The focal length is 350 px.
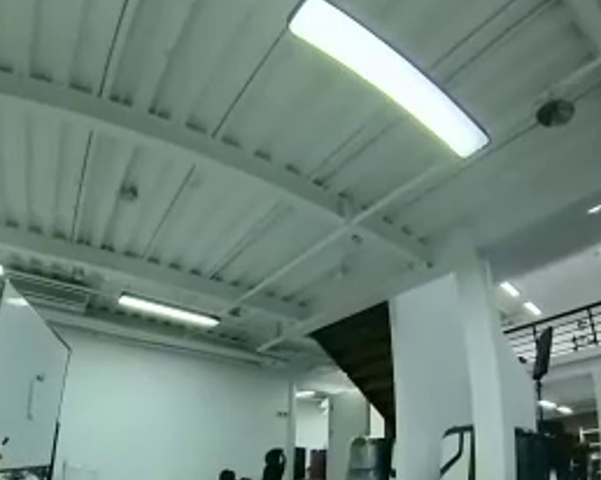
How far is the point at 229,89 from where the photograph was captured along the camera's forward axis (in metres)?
1.95

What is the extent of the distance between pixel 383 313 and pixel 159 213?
8.464ft

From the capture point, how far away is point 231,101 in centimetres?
200.7

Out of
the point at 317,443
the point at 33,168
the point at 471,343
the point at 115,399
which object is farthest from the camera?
the point at 317,443

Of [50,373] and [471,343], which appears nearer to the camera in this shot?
[50,373]

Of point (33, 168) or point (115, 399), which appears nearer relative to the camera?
point (33, 168)

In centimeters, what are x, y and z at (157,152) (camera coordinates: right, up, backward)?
(-89.8, 61.1, -223.7)

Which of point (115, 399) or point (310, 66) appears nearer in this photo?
point (310, 66)

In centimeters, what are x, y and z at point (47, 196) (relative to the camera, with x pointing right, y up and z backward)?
(-193.1, 45.8, -237.9)

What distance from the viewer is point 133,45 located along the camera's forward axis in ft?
5.38

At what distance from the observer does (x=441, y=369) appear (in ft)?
10.37

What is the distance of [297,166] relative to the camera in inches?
96.76

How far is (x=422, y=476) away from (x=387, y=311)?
5.686 feet

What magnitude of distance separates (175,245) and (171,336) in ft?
5.70

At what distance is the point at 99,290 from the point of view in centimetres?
355.2

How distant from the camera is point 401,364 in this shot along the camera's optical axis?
3.19 meters

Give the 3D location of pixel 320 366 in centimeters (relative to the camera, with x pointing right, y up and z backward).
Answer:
(35.4, -185.4, -511.5)

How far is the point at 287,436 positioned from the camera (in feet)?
15.13

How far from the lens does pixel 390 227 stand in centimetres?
295.9

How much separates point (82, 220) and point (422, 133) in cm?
261.0

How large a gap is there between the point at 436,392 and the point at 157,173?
2975 mm

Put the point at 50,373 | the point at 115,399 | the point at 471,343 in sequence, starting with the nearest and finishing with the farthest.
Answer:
the point at 50,373, the point at 471,343, the point at 115,399

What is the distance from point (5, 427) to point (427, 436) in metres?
3.21
